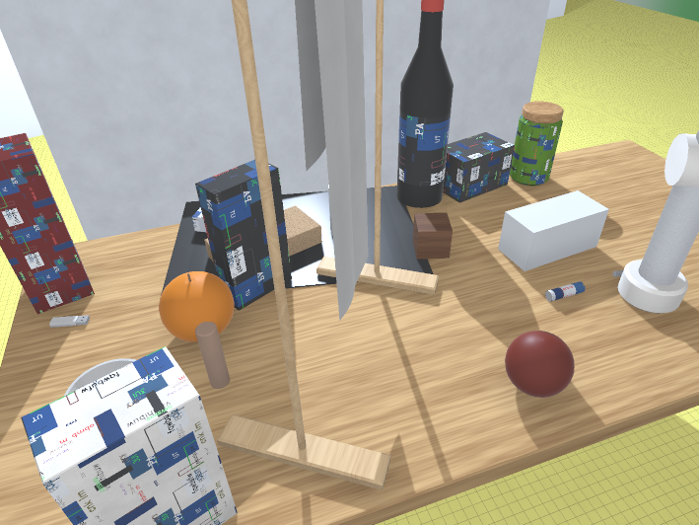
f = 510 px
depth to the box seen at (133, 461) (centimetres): 32.8
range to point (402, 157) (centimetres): 78.1
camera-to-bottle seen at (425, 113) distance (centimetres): 72.1
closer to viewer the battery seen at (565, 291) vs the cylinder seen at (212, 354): cylinder
